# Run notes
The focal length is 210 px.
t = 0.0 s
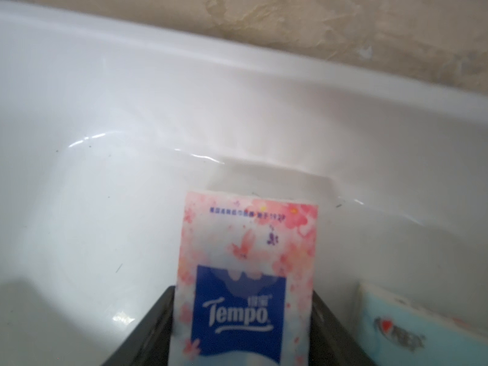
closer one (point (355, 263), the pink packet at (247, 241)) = The pink packet at (247, 241)
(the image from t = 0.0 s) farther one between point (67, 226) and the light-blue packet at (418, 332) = Point (67, 226)
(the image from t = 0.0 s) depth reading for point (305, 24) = 12.2 cm
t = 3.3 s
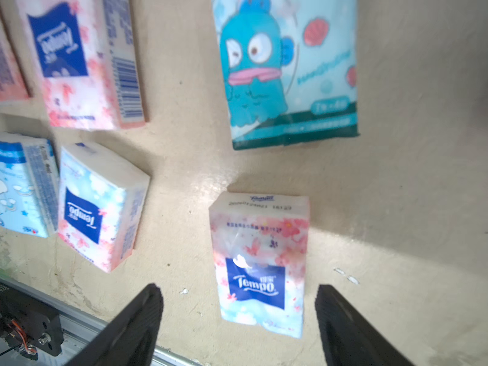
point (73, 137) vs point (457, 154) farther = Point (73, 137)
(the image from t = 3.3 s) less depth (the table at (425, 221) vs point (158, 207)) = The table at (425, 221)
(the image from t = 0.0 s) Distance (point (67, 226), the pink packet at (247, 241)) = 10.6 cm
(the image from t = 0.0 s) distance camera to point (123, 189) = 10.8 cm
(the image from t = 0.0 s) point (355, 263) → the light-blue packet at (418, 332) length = 3.1 cm
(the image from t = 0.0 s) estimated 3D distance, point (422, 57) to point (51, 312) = 23.9 cm
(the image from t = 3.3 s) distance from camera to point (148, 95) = 12.8 cm
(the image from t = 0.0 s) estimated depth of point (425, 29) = 11.7 cm
